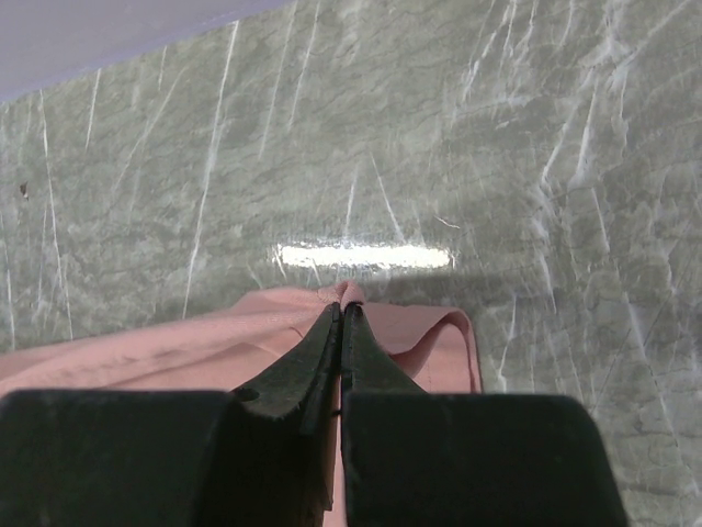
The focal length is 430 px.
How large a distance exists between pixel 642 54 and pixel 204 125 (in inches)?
9.59

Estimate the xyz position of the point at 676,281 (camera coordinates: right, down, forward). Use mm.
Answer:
(121, 8, 163)

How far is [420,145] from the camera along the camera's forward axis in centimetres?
21.2

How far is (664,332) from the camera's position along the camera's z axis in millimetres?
165

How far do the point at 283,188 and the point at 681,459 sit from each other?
22.5cm

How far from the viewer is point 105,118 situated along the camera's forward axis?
0.340 meters

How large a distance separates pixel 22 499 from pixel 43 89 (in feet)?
1.553

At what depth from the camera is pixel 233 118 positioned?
0.892 ft

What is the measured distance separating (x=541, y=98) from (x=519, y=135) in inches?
0.69

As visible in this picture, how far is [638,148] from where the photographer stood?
0.550ft

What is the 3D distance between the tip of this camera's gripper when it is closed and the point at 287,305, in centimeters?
11.0

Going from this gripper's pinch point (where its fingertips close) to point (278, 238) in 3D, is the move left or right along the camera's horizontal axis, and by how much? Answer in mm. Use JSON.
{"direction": "left", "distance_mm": 43}

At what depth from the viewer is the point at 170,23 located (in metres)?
0.281

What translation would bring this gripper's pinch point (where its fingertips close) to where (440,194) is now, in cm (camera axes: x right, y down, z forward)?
(4.4, -5.0, 5.8)

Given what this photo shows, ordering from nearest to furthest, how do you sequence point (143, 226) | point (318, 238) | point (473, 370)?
point (473, 370) < point (318, 238) < point (143, 226)

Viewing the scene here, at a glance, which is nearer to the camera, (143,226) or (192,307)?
(192,307)

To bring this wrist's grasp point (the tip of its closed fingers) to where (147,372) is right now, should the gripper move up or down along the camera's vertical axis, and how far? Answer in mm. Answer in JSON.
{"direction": "down", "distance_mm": 65}

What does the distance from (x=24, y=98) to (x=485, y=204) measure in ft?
1.454

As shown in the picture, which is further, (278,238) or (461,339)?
(278,238)

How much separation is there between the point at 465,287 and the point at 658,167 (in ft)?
0.295

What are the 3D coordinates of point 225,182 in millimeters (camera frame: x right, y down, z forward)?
(-86, -50, 277)

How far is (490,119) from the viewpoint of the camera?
0.640 ft

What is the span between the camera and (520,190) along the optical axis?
0.190 m

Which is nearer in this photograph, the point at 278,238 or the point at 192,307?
the point at 278,238

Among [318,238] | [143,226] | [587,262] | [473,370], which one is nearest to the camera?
[587,262]

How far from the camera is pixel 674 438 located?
0.165 m

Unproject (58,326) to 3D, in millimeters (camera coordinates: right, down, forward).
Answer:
(-270, 59, 383)
